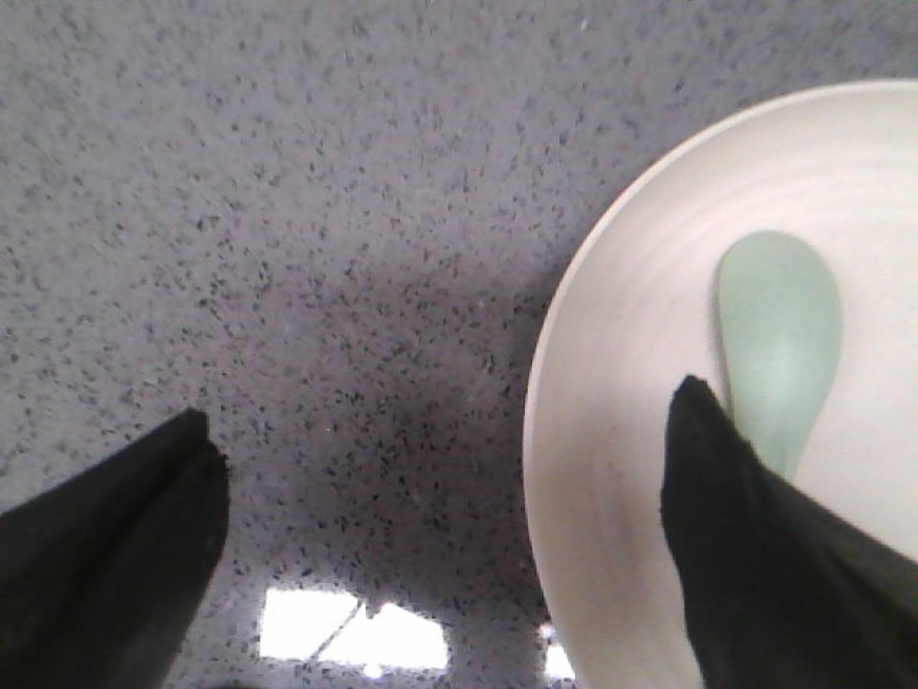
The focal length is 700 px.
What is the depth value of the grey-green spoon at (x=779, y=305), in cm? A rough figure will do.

20 centimeters

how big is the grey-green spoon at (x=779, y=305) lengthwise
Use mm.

71 millimeters

